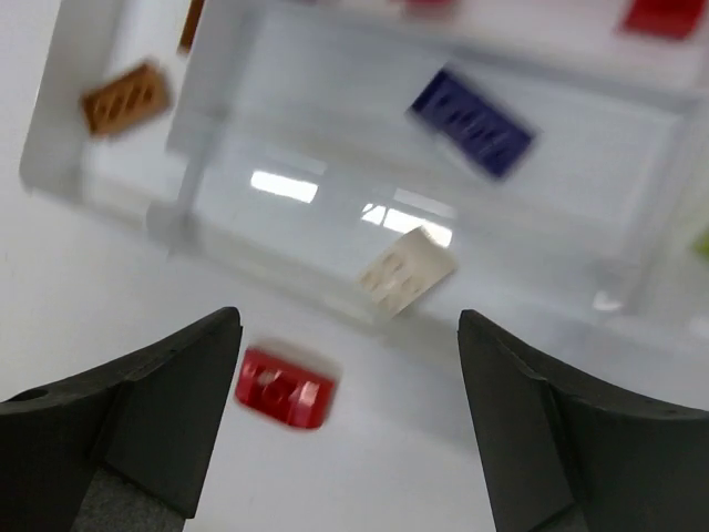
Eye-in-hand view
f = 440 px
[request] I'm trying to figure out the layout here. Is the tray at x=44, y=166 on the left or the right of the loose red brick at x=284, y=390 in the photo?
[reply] Left.
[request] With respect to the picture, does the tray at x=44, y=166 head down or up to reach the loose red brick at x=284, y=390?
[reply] Down.
